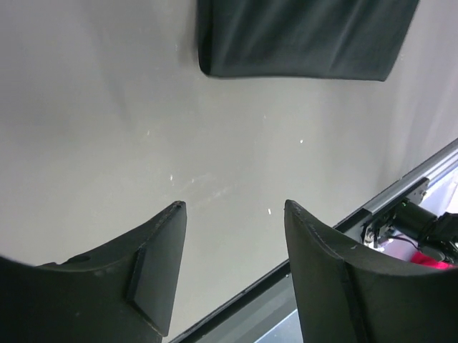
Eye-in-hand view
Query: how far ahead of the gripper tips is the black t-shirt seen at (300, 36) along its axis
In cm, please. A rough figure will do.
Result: 15
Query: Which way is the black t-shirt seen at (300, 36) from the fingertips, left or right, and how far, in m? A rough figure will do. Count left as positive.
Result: -0.05
